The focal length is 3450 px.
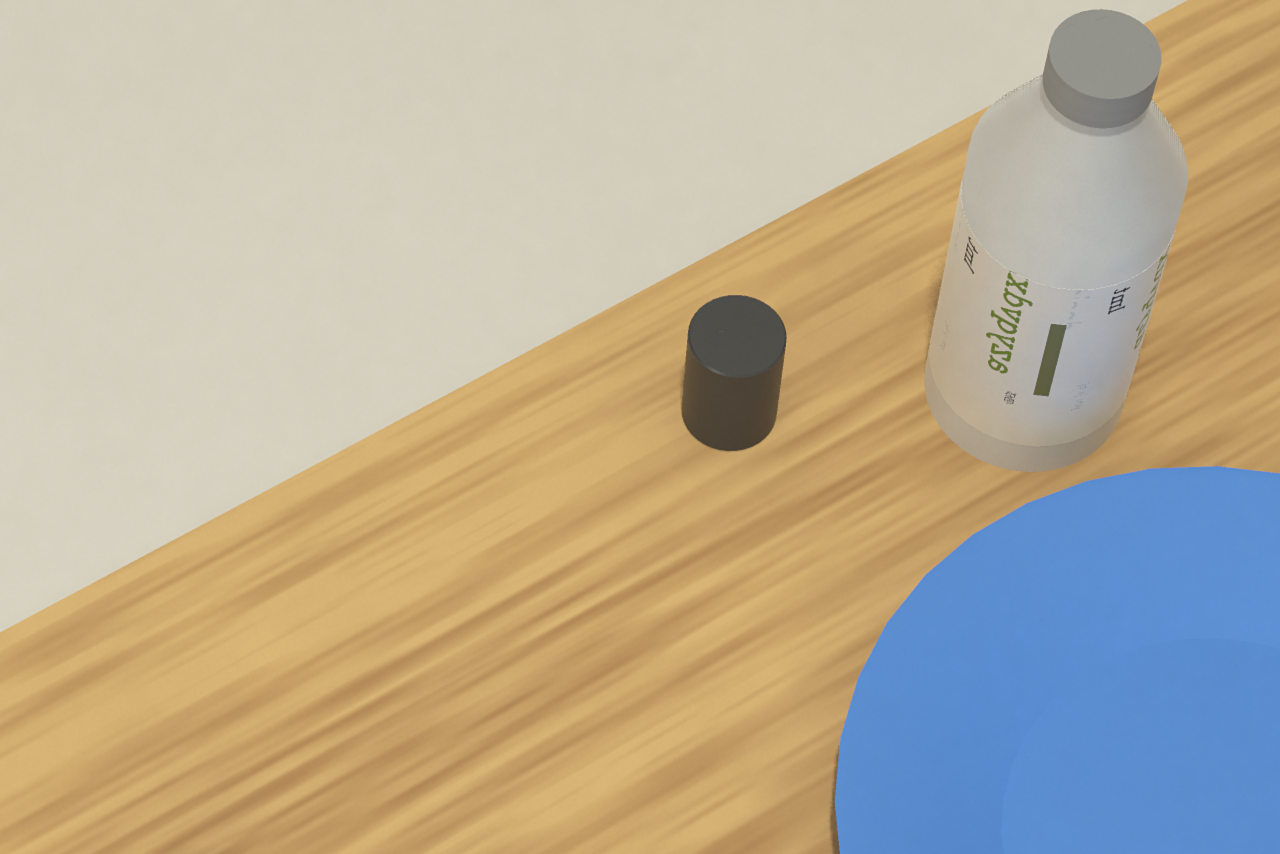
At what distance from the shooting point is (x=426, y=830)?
3.191ft

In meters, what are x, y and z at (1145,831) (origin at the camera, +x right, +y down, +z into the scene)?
(0.143, 0.114, 0.976)

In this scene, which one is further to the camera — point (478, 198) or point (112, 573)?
point (478, 198)

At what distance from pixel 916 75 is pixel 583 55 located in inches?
4.26

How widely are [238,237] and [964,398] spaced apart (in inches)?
9.19

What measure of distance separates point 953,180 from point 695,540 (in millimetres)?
157

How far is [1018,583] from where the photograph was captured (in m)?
1.004

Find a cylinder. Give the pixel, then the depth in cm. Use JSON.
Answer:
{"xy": [733, 372], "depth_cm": 100.6}

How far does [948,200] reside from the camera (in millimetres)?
1093

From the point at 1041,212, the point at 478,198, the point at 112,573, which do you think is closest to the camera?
the point at 1041,212

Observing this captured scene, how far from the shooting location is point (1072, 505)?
3.323ft

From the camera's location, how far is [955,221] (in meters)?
0.985

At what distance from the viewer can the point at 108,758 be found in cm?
98.1

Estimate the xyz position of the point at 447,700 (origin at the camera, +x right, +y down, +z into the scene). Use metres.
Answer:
(-0.055, 0.079, 0.994)

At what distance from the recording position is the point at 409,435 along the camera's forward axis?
3.414 feet

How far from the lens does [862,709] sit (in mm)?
974

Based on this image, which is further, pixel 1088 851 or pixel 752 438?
pixel 752 438

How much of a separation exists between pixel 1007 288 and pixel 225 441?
0.795ft
